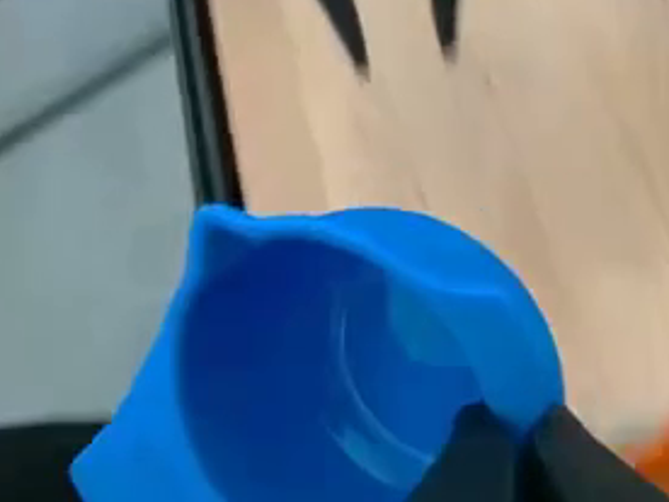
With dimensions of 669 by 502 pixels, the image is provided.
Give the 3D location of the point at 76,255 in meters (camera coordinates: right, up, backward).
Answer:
(-0.529, -0.013, -1.728)

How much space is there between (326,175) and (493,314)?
30.8 centimetres

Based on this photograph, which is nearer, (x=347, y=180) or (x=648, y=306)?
(x=648, y=306)

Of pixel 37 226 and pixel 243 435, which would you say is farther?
pixel 37 226

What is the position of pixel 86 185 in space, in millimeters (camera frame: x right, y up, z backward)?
(-528, 138, -1799)

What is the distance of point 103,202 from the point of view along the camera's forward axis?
5.741 feet

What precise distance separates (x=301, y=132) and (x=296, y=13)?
0.079 metres

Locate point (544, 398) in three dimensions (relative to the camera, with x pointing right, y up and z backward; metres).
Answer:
(0.027, -0.019, -0.096)

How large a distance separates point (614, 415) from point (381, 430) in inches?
7.34

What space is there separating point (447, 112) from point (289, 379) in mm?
270

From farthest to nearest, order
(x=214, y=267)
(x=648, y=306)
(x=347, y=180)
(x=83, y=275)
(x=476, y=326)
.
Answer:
(x=83, y=275), (x=347, y=180), (x=648, y=306), (x=214, y=267), (x=476, y=326)

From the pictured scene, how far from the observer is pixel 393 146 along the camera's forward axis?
0.386 metres

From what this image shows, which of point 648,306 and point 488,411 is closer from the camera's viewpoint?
point 488,411

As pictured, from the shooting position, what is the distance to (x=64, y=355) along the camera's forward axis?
1639 millimetres

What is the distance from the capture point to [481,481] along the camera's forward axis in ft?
0.251

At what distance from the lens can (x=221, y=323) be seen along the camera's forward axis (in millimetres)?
122

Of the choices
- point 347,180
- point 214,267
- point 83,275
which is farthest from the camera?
point 83,275

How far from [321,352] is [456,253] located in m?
0.035

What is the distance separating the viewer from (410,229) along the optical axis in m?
0.110

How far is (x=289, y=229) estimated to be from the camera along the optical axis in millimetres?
110

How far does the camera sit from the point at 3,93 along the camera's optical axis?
81.91 inches

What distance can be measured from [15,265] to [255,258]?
1829 millimetres

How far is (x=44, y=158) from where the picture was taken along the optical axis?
1.910m
